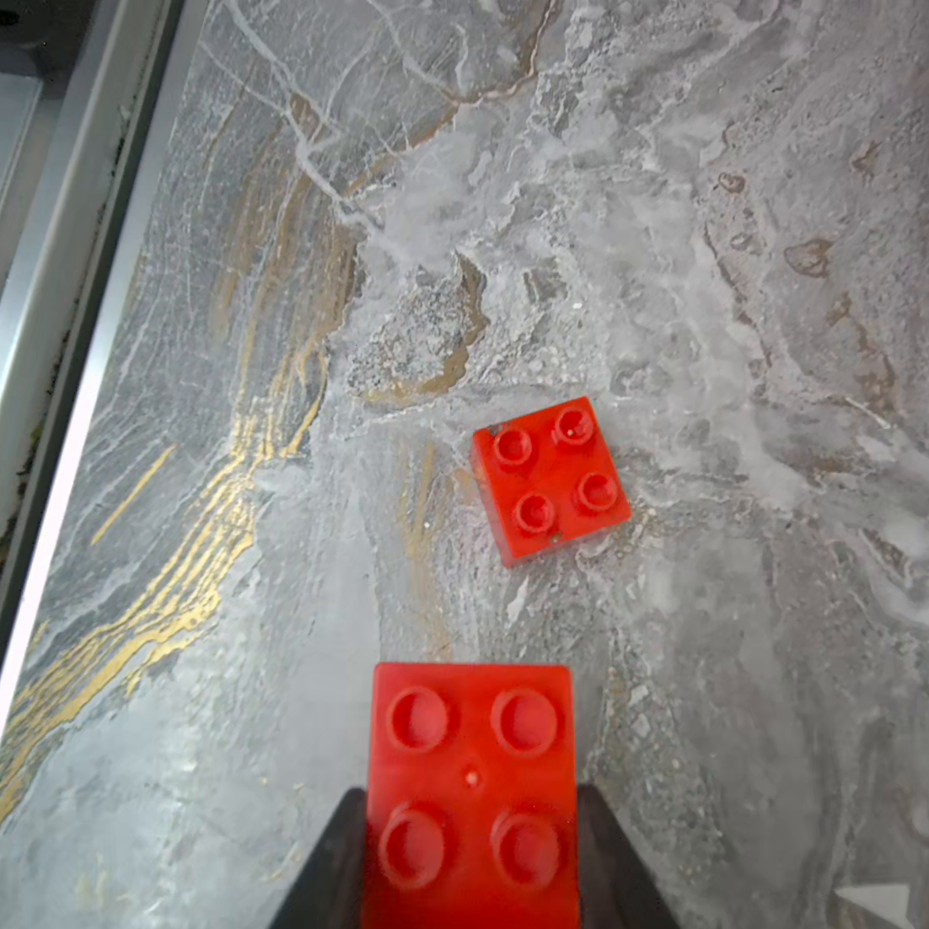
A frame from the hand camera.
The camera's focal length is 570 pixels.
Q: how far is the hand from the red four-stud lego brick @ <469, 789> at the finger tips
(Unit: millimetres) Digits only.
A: 17
